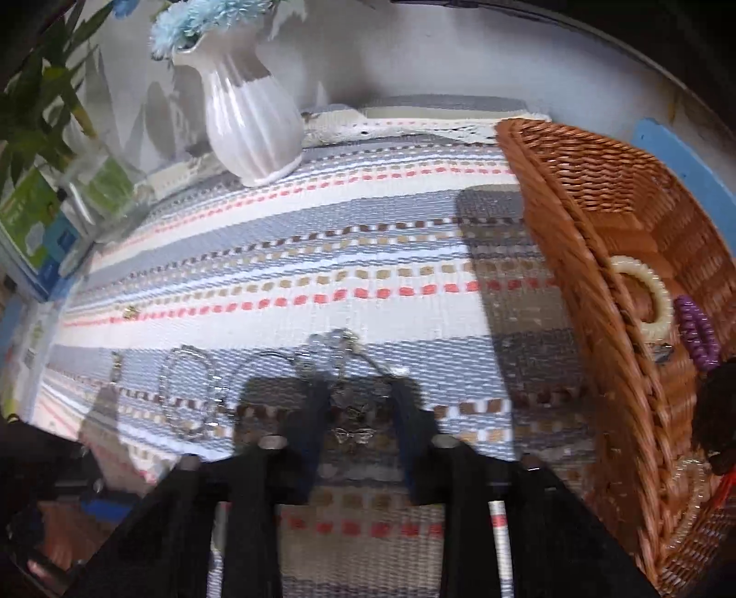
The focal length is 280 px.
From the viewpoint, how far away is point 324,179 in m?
0.241

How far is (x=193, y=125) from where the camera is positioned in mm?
299

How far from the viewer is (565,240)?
85 millimetres

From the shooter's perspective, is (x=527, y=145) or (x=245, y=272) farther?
(x=245, y=272)

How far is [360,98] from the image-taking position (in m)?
0.286

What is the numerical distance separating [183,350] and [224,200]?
0.180 meters

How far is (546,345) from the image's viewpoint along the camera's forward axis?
126 millimetres

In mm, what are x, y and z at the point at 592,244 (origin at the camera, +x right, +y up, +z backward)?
(81, 25, -74)

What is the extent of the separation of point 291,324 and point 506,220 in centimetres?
16.2

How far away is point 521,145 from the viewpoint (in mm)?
110

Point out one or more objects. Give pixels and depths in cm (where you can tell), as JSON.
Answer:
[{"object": "striped woven cloth", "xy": [322, 239], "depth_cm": 19.6}, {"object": "wicker basket", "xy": [597, 258], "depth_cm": 7.1}, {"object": "chain bracelet", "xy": [355, 436]}]

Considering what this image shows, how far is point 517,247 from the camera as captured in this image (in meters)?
0.161

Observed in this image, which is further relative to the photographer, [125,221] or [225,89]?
[125,221]

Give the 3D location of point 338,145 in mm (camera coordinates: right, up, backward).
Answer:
(-27, 192, -280)

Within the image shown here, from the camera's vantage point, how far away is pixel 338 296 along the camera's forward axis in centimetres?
16.6

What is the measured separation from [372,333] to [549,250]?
11.1 centimetres

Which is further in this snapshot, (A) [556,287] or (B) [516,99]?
(B) [516,99]

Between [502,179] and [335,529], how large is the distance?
268mm
